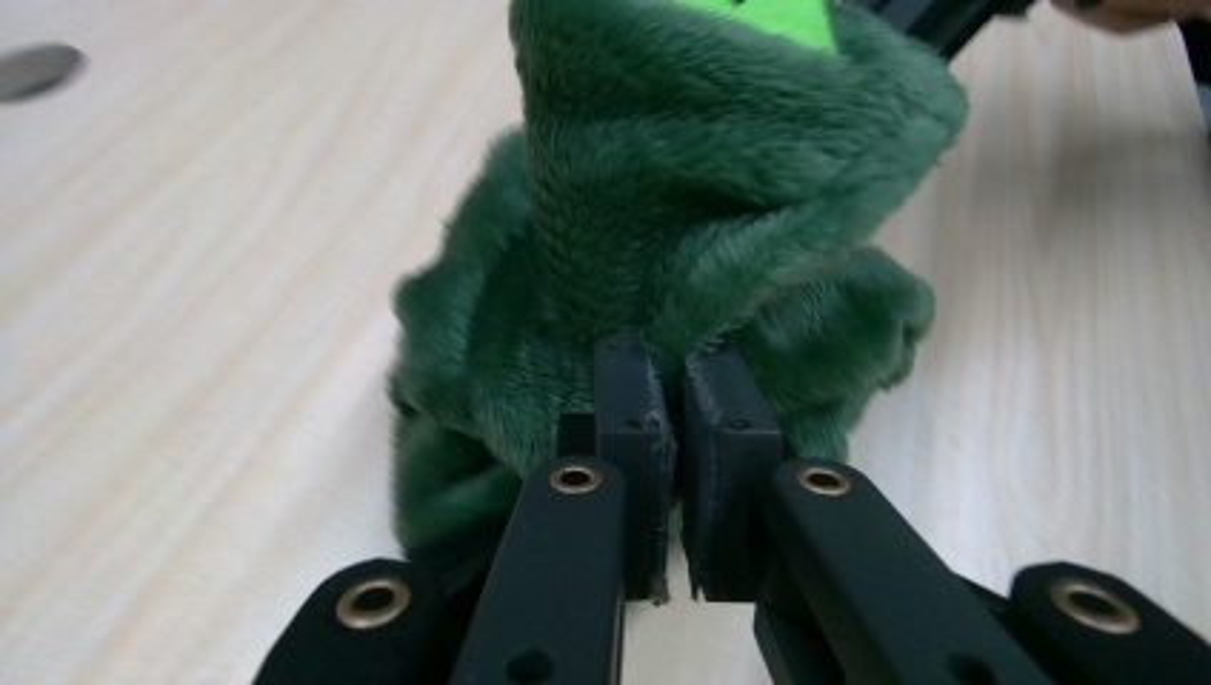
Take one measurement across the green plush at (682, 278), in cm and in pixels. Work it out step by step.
Physical size ≈ 10.5 cm
Edges: (427, 270), (927, 286)
Size in pixels = √((927 − 427)² + (286 − 270)²) = 500 px
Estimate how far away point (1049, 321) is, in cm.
21.0
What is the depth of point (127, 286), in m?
0.22
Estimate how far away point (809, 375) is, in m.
0.12
